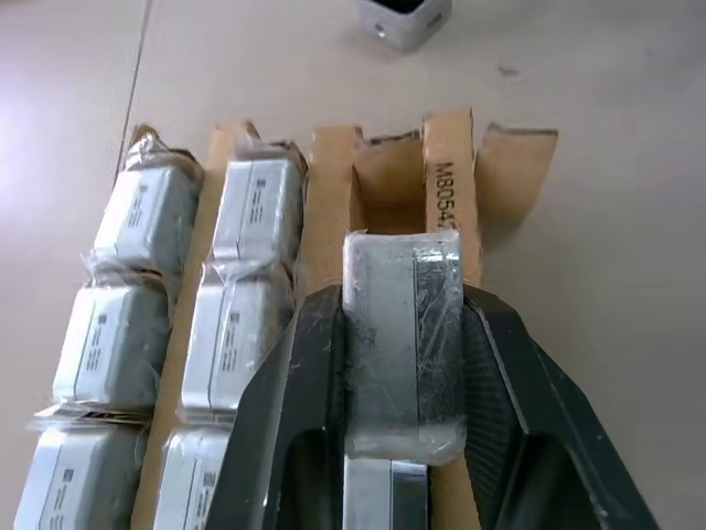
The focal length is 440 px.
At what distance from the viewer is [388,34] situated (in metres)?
0.224

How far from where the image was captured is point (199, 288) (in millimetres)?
139

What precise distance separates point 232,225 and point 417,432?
0.316 feet

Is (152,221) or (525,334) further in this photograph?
(152,221)

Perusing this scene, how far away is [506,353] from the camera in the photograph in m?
0.067

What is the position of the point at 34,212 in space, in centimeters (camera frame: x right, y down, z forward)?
(-16.0, -2.7, 21.5)

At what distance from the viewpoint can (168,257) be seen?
0.508 ft

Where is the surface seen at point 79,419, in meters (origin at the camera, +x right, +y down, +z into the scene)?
(-0.083, 0.047, 0.130)

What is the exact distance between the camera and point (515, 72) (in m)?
0.207

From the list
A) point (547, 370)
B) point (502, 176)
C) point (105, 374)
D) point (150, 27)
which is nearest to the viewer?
point (547, 370)

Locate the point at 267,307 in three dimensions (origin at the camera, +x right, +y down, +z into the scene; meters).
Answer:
(-0.026, 0.012, 0.132)

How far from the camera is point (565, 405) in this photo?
6.0 centimetres

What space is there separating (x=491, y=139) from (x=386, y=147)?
0.118ft

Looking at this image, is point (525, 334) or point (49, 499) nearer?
point (525, 334)

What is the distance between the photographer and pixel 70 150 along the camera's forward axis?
0.231 m

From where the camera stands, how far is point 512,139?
0.145m

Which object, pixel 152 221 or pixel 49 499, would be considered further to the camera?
pixel 152 221

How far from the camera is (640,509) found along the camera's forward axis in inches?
2.00

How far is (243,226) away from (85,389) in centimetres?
7.0

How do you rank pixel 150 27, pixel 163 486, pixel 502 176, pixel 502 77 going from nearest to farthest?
pixel 163 486
pixel 502 176
pixel 502 77
pixel 150 27

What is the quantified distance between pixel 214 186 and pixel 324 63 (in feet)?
0.335

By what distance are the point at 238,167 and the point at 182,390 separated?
78 mm

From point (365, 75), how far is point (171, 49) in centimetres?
12.0
